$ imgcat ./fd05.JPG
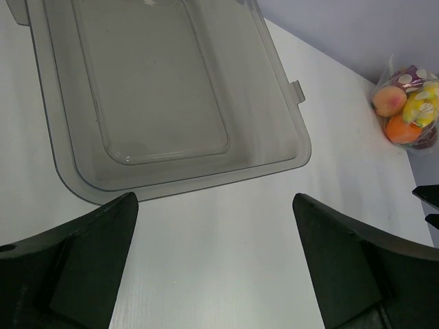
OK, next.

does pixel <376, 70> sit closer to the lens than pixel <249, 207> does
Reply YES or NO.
NO
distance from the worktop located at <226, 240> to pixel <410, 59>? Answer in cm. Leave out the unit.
72.9
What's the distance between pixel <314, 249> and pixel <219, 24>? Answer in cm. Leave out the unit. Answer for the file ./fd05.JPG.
44.7
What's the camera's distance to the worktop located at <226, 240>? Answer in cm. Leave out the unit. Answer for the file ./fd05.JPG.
35.2
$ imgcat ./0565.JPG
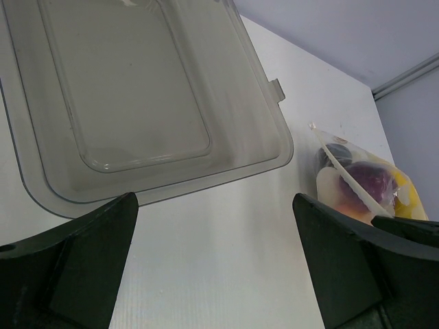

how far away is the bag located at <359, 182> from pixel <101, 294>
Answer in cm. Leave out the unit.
35.7
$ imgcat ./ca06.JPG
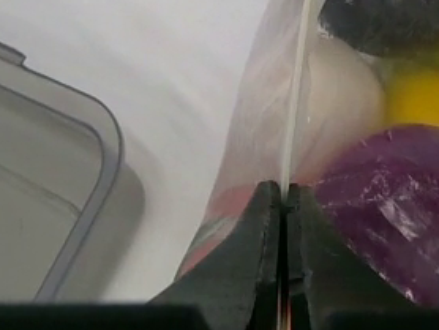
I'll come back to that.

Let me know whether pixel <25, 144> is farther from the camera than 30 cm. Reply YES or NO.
YES
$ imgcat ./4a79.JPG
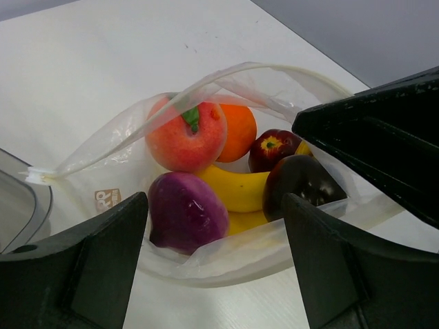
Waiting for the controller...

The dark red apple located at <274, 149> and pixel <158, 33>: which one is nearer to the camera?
dark red apple located at <274, 149>
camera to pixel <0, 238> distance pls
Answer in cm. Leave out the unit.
27.7
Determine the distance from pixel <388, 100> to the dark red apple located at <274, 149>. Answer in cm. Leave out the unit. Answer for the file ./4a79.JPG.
17.3
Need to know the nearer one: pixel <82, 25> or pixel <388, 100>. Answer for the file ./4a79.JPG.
pixel <388, 100>
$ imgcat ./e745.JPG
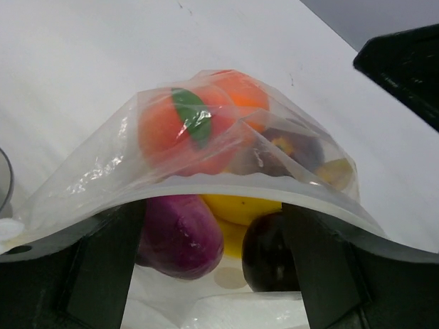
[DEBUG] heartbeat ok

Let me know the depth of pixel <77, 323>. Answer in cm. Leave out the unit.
7.8
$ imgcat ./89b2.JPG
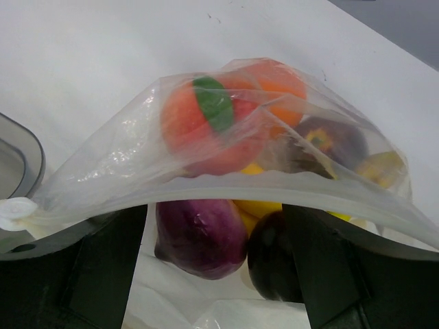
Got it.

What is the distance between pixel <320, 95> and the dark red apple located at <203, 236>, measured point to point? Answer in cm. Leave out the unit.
29.7
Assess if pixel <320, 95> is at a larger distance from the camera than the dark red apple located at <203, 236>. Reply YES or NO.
YES
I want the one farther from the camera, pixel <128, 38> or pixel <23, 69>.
pixel <128, 38>
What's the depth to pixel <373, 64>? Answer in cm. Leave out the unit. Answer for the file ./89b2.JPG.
41.6
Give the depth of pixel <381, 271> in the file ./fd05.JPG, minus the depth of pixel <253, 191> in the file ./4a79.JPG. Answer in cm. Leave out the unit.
-17.2
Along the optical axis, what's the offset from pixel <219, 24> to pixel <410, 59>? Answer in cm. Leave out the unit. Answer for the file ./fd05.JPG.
24.9
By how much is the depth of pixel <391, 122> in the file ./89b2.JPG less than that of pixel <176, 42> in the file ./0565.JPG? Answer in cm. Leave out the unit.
8.4
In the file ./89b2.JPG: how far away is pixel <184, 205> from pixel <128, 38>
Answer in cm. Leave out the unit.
33.8
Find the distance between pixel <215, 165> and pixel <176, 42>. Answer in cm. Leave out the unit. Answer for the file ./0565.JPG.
22.0
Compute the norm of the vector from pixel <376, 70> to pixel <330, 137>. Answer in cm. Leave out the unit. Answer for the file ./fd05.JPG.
35.0
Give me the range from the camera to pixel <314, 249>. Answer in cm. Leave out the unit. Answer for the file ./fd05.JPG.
12.1
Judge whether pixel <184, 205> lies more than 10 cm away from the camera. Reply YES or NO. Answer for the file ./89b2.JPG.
YES
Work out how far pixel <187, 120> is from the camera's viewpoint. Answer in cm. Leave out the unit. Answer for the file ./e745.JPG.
17.0
